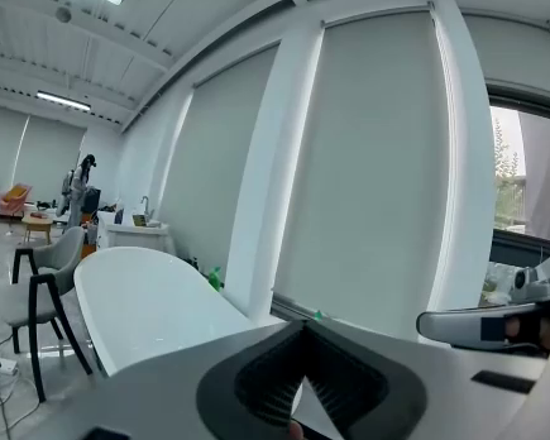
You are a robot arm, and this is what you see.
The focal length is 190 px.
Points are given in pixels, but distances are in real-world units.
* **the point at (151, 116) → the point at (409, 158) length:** 127.6 inches
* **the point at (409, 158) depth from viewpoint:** 26.6 inches
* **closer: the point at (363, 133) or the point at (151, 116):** The point at (363, 133)
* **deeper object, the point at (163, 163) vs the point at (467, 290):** The point at (163, 163)
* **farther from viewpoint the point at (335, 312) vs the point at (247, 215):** The point at (247, 215)
